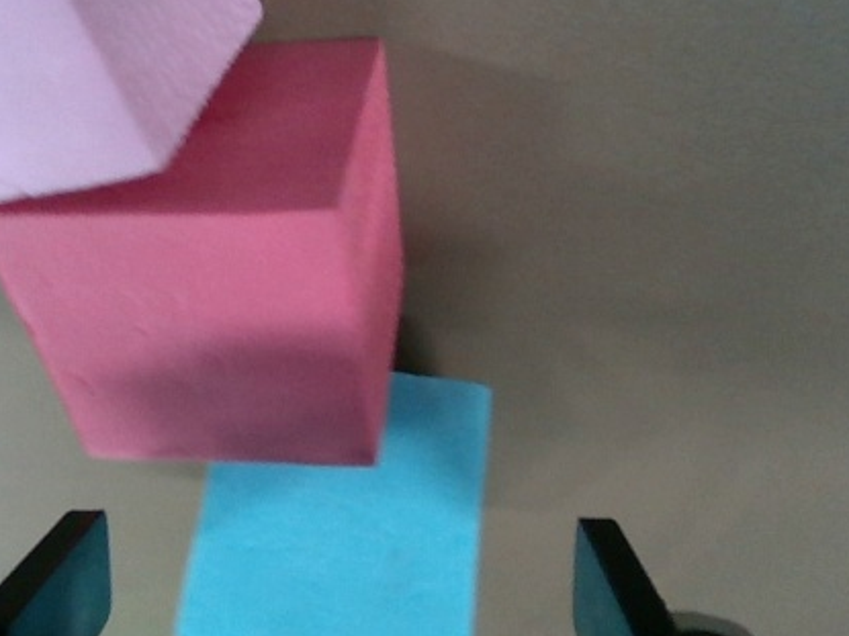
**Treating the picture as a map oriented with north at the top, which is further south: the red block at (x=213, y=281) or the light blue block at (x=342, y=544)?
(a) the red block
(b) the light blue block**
b

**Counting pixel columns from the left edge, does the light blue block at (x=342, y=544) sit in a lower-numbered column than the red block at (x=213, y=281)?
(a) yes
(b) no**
b

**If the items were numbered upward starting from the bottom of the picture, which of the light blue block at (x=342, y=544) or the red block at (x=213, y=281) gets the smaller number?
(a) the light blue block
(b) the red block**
a

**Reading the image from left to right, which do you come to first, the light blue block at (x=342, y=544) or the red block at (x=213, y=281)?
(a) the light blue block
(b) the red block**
b

